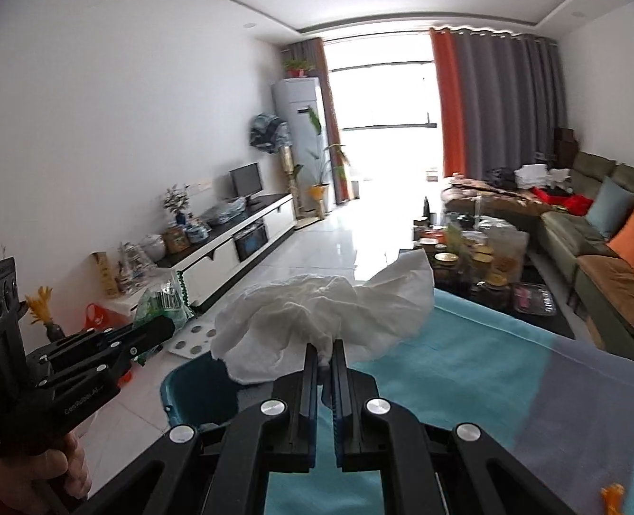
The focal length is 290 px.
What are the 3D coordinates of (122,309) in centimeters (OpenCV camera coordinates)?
(-107.7, 26.5, 133.1)

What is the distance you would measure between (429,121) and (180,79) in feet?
10.239

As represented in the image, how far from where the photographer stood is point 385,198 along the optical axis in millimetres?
3906

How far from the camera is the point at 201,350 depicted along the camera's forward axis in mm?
1502

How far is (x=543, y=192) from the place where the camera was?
1.921m

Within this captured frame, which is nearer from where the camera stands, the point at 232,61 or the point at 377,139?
the point at 232,61

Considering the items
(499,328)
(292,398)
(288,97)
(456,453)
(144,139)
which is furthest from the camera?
(288,97)

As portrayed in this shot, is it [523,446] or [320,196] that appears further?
[320,196]

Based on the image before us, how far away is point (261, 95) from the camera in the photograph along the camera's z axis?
2.972 m

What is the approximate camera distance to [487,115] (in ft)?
8.897

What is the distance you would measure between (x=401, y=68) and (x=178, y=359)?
4.049 m

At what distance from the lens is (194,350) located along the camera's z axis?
151.0 centimetres

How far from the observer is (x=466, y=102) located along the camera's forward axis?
9.048 ft

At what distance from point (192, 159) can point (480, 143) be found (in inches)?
121.52

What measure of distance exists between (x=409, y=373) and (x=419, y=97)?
13.133ft

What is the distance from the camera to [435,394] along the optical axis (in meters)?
0.266

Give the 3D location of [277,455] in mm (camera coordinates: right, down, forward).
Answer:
(-10, 51, 62)

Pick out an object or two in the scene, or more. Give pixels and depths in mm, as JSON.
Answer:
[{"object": "teal bin", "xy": [196, 393], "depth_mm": 454}, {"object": "crumpled white tissue", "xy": [329, 317], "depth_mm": 131}]
